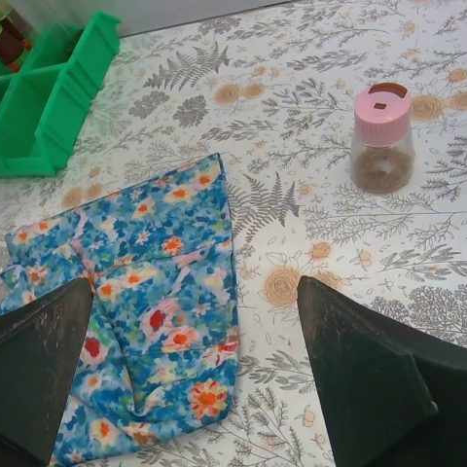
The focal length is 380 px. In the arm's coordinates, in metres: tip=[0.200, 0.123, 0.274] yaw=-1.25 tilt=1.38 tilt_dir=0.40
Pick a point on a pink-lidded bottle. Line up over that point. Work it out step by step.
Pink-lidded bottle: at (383, 151)
Spot straight below the gripper: (303, 378)
Error right in the image ≈ 0.110 m
Error up in the image ≈ 0.188 m
Image right, in the arm's axes = (cos(yaw), sin(yaw)) = (cos(-1.25), sin(-1.25)) = (0.315, -0.949)
Image up, in the arm's axes = (-sin(yaw), cos(yaw)) = (0.949, 0.315)
Move = error right × image right + error up × image up = 0.110 × (0.315, -0.949) + 0.188 × (0.949, 0.315) = (0.213, -0.045) m
Target = tip + move = (0.200, 0.123) + (0.213, -0.045) = (0.413, 0.078) m
Length of the move = √(0.213² + (-0.045)²) = 0.218 m
Lined up to begin with (within 0.02 m)? 0.218 ≥ 0.02, so no
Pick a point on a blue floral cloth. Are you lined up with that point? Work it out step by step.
Blue floral cloth: at (154, 379)
Spot straight below the gripper: (303, 378)
Error right in the image ≈ -0.158 m
Error up in the image ≈ 0.006 m
Image right, in the arm's axes = (cos(yaw), sin(yaw)) = (cos(-1.25), sin(-1.25)) = (0.315, -0.949)
Image up, in the arm's axes = (-sin(yaw), cos(yaw)) = (0.949, 0.315)
Move = error right × image right + error up × image up = -0.158 × (0.315, -0.949) + 0.006 × (0.949, 0.315) = (-0.044, 0.152) m
Target = tip + move = (0.200, 0.123) + (-0.044, 0.152) = (0.156, 0.275) m
Length of the move = √((-0.044)² + 0.152²) = 0.158 m
Lined up (within 0.02 m)? 0.158 ≥ 0.02, so no
